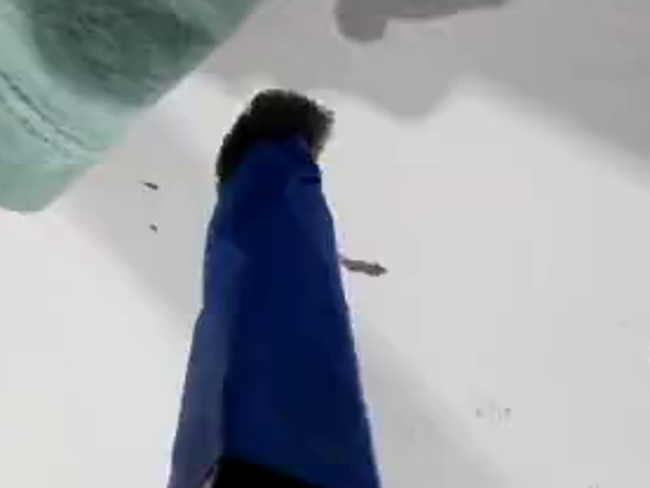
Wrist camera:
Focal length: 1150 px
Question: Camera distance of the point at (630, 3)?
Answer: roughly 15.0 centimeters

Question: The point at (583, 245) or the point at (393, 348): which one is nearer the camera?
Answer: the point at (583, 245)

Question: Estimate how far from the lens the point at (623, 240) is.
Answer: roughly 17.0 centimeters

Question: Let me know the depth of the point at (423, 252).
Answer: roughly 18.7 centimeters

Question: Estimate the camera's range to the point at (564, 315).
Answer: roughly 18.3 centimeters

